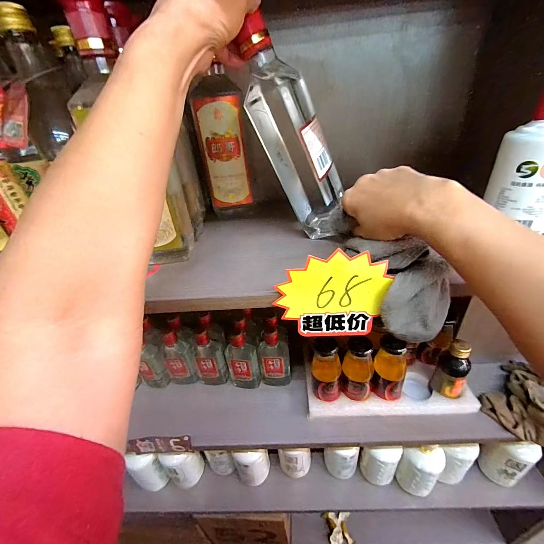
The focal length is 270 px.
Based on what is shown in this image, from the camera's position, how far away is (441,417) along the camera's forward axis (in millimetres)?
464

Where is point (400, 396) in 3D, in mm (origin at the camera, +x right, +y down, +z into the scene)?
(226, 220, 472)

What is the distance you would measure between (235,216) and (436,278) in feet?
1.072

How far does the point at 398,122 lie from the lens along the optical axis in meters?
0.458

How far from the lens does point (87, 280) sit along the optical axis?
154 mm

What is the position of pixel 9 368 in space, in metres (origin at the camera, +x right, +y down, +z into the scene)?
(-0.125, 0.046, 0.129)

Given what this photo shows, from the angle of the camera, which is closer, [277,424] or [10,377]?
[10,377]

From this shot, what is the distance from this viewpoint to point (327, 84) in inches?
17.13

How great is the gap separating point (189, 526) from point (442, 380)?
724 millimetres

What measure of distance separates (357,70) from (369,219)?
30.6cm

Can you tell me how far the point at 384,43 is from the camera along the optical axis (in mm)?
402

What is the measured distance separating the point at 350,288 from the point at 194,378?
43.0 centimetres

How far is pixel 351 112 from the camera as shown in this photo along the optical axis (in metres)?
0.454

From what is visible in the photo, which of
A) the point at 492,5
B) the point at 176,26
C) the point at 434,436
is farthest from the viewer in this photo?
the point at 434,436

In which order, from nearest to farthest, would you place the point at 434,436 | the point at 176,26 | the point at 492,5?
the point at 176,26 → the point at 492,5 → the point at 434,436

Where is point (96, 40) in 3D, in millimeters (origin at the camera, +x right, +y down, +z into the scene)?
(-158, -209, 243)

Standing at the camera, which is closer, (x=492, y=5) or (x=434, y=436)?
(x=492, y=5)

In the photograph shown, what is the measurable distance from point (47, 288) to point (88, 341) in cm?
3.6

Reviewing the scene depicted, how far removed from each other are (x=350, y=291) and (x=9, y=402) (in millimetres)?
253

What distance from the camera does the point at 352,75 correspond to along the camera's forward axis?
0.423 metres

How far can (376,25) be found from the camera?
1.283 feet

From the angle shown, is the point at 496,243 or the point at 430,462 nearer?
the point at 496,243

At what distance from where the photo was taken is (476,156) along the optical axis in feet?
1.418
